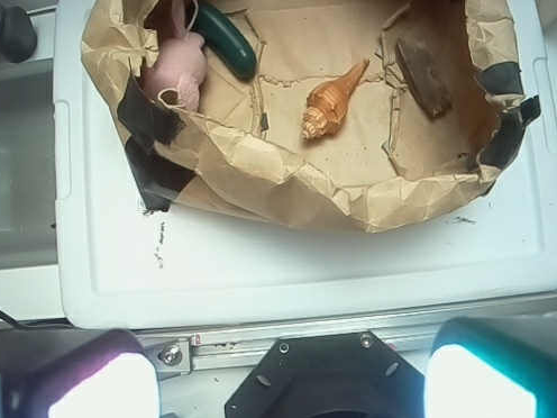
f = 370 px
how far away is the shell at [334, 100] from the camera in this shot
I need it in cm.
27.3 cm
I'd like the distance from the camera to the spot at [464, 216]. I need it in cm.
28.3 cm
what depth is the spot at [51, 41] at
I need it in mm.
319 mm
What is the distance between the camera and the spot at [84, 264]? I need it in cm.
29.0 cm
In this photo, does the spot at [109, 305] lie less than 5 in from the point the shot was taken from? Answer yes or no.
no
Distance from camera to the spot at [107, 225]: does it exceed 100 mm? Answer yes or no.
yes
